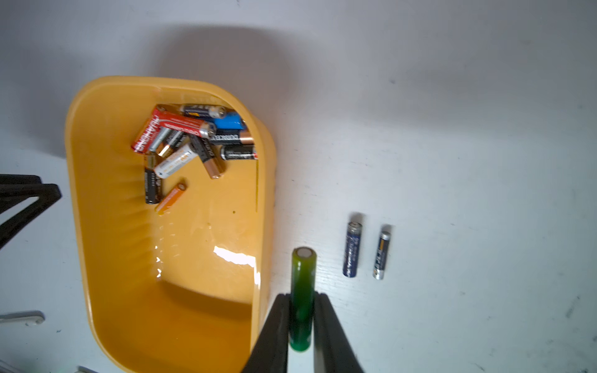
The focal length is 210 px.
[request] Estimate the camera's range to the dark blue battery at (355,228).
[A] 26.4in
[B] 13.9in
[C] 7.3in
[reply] C
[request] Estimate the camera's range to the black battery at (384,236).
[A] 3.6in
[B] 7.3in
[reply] B
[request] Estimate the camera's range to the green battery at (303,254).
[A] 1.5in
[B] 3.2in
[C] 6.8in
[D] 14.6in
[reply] B
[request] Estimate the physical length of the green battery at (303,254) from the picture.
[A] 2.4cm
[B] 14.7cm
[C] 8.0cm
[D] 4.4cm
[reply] D
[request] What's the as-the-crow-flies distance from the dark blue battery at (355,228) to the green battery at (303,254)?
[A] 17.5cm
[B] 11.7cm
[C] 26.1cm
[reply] B
